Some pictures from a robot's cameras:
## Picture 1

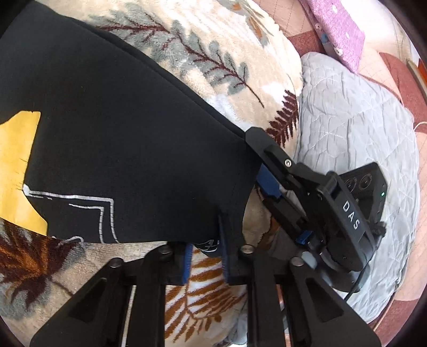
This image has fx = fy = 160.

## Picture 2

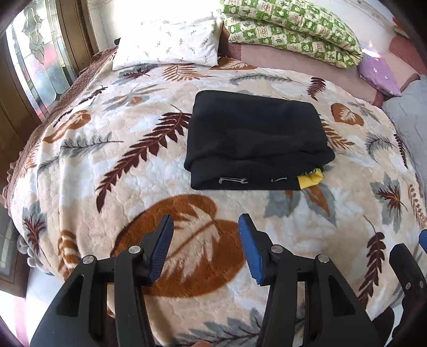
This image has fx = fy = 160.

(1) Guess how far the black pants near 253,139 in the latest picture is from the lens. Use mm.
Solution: 189 millimetres
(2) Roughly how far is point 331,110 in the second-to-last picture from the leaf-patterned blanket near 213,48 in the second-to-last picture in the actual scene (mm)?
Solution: 224 millimetres
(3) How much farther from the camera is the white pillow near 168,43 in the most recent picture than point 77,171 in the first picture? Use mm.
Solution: 332 millimetres
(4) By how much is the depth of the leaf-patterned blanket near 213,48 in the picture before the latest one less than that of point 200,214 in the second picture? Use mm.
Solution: 51 millimetres
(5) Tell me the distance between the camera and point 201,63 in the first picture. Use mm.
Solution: 118 millimetres
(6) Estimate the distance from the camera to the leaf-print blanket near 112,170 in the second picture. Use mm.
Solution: 211 millimetres
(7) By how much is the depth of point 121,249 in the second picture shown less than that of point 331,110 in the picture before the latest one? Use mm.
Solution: 59 millimetres
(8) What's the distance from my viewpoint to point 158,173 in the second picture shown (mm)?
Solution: 209 millimetres
